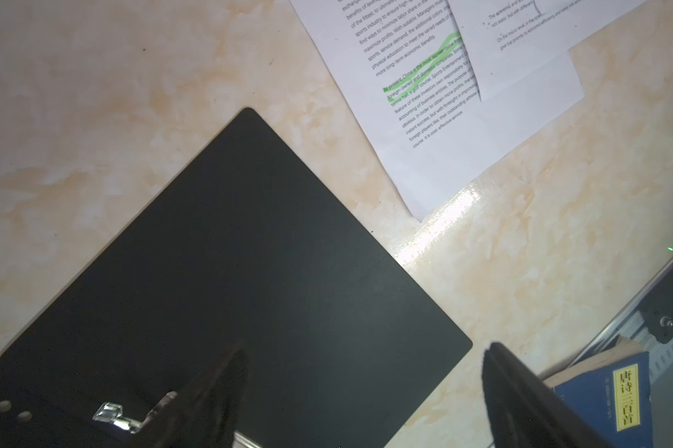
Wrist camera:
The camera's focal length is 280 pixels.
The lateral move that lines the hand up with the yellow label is 31 centimetres to the right.
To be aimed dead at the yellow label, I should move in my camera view down.
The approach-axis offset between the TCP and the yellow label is 14 centimetres.
